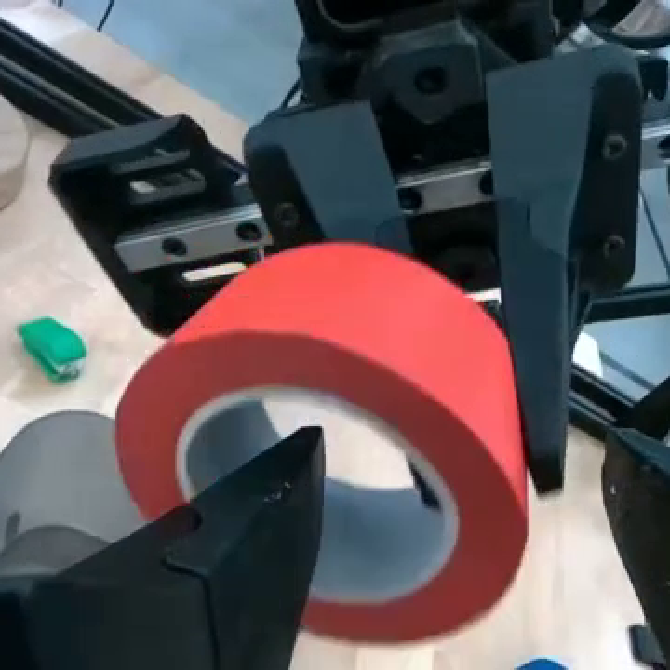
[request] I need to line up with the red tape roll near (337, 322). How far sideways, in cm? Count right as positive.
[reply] -1.8
